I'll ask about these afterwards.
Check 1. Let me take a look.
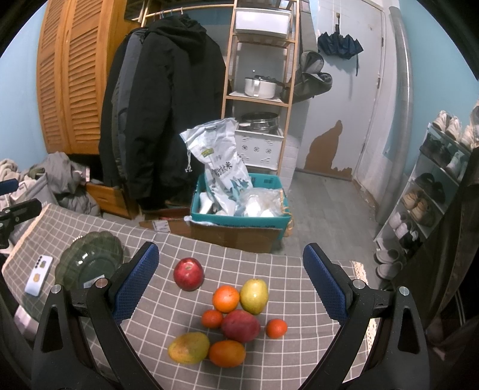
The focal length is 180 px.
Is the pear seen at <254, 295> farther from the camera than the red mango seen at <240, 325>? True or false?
true
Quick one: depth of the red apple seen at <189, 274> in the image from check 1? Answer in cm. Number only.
35.8
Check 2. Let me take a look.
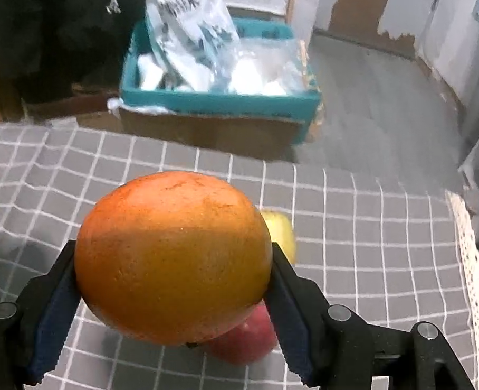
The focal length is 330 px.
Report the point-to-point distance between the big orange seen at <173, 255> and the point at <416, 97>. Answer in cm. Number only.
161.2
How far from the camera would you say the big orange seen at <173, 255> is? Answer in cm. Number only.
8.0
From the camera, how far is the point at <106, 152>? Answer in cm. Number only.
37.1
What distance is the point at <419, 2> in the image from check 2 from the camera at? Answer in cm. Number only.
133.1
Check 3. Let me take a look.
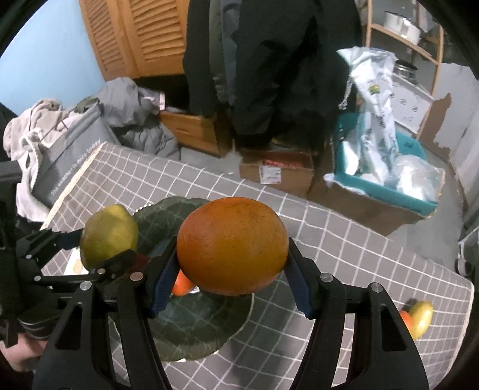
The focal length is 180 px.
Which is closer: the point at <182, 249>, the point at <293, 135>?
point at <182, 249>
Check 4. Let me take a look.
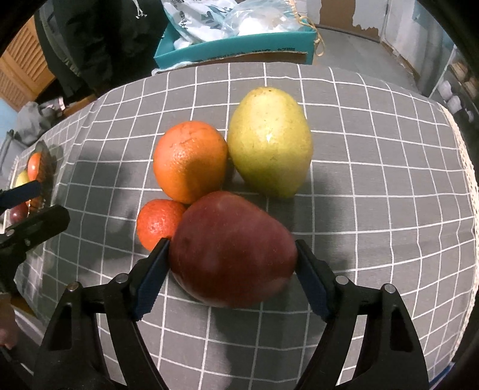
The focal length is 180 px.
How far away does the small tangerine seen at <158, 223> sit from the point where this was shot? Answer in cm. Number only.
11.7
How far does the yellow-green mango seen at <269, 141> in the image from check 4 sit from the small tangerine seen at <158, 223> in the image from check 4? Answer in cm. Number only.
9.0
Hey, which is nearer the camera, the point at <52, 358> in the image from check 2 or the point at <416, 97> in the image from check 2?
point at <52, 358> in the image from check 2
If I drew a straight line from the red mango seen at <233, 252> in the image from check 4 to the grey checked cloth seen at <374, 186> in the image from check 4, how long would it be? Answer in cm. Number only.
14.8
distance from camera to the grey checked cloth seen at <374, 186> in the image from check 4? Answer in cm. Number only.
13.6
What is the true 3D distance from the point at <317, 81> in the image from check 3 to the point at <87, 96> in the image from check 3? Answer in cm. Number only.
116.5
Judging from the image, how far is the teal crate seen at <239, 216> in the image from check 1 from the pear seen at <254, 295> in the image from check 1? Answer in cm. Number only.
34.8
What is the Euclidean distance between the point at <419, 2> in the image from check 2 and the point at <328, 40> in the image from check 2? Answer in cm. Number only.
59.8
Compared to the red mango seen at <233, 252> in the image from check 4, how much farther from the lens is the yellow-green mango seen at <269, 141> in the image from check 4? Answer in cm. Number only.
2.6
